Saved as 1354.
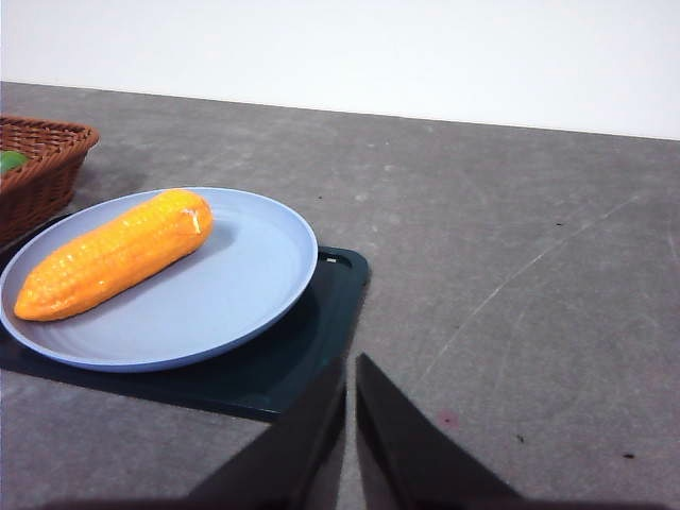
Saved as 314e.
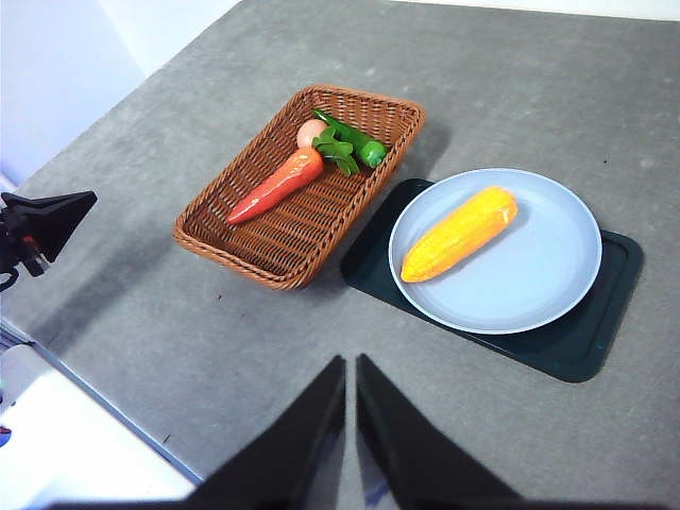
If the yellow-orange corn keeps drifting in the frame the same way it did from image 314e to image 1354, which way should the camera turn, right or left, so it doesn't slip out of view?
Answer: Left.
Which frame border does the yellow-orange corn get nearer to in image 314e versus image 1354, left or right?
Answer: Right.
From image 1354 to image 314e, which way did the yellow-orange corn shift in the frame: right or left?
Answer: Right.
